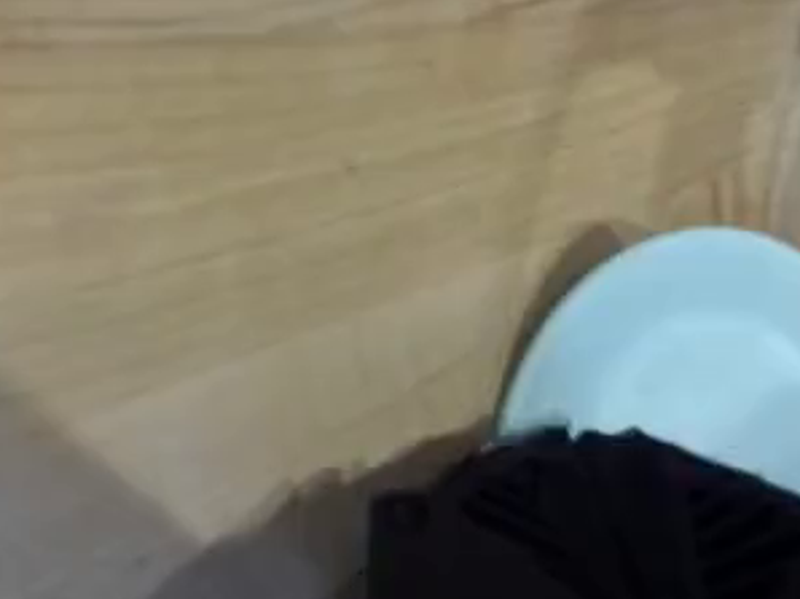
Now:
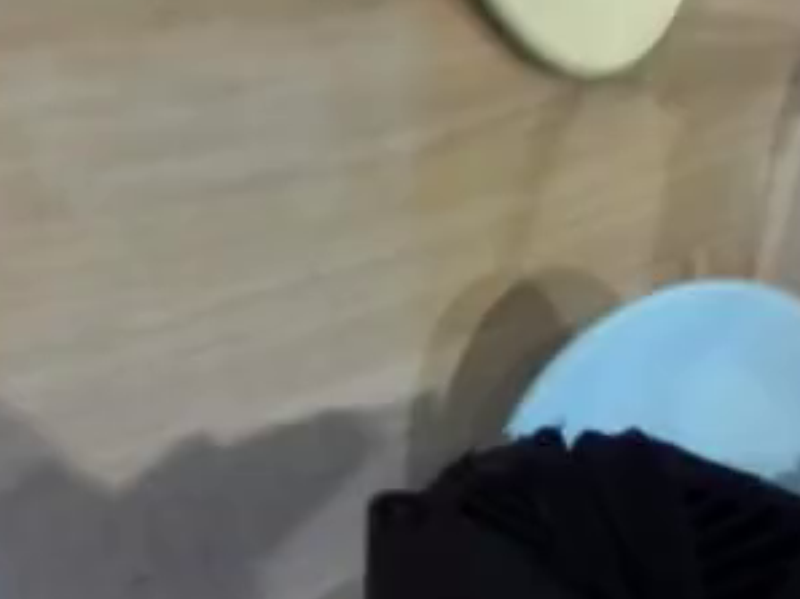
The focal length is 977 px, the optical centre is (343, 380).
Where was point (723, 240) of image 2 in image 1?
[745, 162]
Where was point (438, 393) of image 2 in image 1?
[474, 322]
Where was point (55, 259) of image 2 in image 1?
[32, 114]
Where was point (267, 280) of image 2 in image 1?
[294, 168]
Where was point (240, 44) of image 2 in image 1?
out of view
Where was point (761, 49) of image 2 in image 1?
out of view
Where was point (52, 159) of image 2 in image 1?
out of view
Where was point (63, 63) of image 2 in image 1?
out of view
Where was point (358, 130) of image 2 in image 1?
out of view
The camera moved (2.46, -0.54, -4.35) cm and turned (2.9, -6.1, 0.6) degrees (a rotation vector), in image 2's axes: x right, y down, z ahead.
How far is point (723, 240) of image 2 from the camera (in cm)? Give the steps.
In image 1: (745, 162)
Lens distortion: small
With the camera's turn undone = (745, 162) rotated by (-2.9, 6.1, -0.6) degrees = (865, 199)
Shift in x = 865 - 723 = 142 px
Pixels from centre = 865 - 343 = 522 px
Depth = (focal length · move right - pixels from centre · move ahead) / shift = (977 · 2.46 - 522 · (-4.35)) / 142 = (2403.42 - (-2270.7)) / 142 = 4674.12 / 142 = 32.9 cm
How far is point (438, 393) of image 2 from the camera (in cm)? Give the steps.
In image 1: (474, 322)
Lens distortion: small
With the camera's turn undone = (474, 322) rotated by (-2.9, 6.1, -0.6) degrees = (581, 369)
Shift in x = 581 - 438 = 143 px
Pixels from centre = 581 - 343 = 238 px
Depth = (focal length · move right - pixels from centre · move ahead) / shift = (977 · 2.46 - 238 · (-4.35)) / 143 = (2403.42 - (-1035.3)) / 143 = 3438.72 / 143 = 24.0 cm
